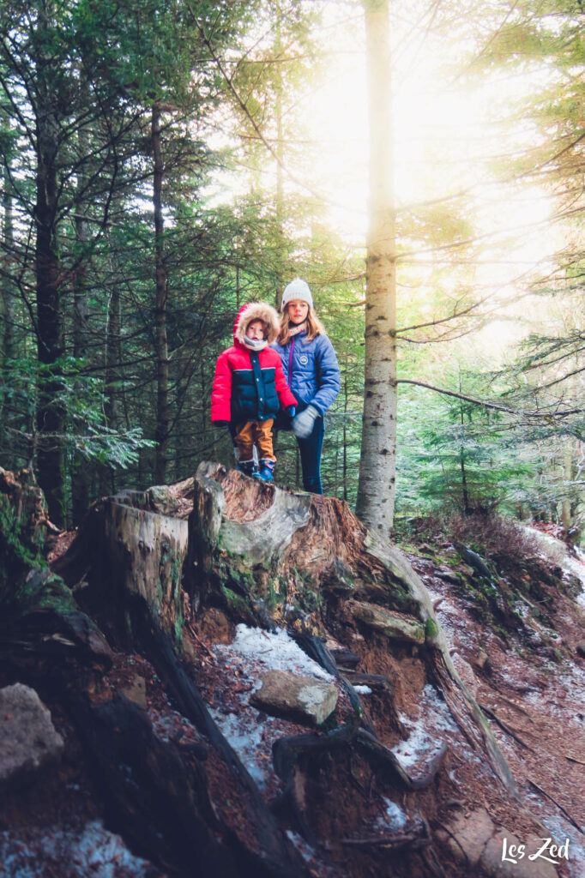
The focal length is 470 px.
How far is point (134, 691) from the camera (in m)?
2.295
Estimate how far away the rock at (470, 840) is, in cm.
292.4
